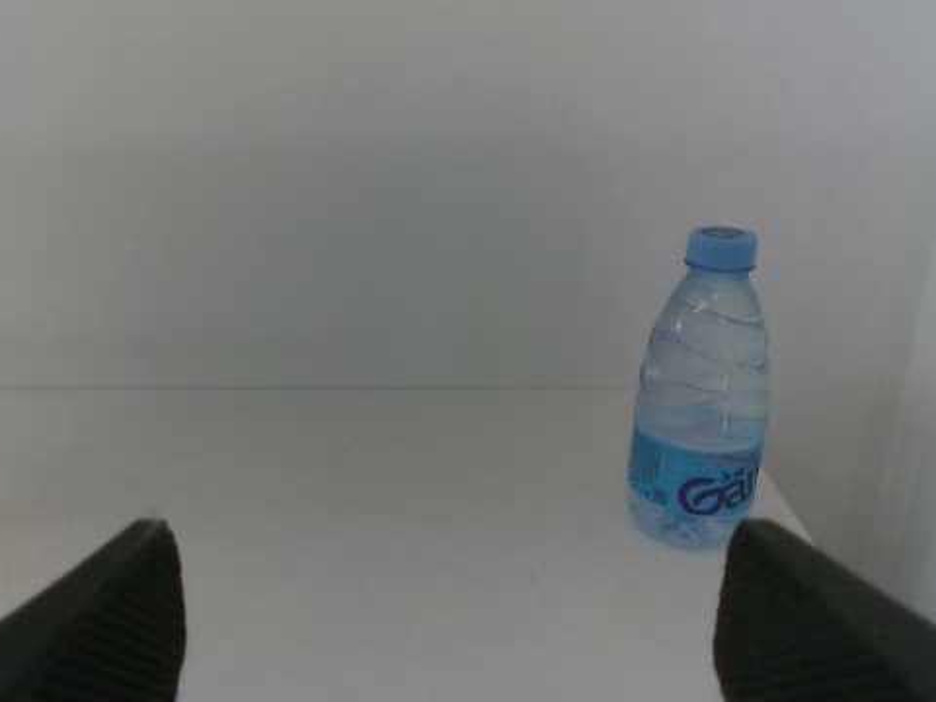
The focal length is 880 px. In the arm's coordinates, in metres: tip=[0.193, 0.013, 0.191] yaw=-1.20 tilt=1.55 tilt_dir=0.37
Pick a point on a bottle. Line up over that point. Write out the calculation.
Bottle: at (702, 398)
Where the gripper would land: below the image
Gap right in the image ~ 0.144 m
Gap up in the image ~ 0.300 m
Image right, in the arm's axes = (cos(yaw), sin(yaw)) = (cos(-1.20), sin(-1.20)) = (0.362, -0.932)
Image up, in the arm's axes = (-sin(yaw), cos(yaw)) = (0.932, 0.362)
Move = gap right * image right + gap up * image up = 0.144 * (0.362, -0.932) + 0.300 * (0.932, 0.362) = (0.332, -0.026) m
Goal = tip + move = (0.193, 0.013) + (0.332, -0.026) = (0.525, -0.013) m
Length of the move = sqrt(0.332**2 + (-0.026)**2) = 0.333 m
Lined up before the move (within 0.02 m)? 0.333 >= 0.02, so no
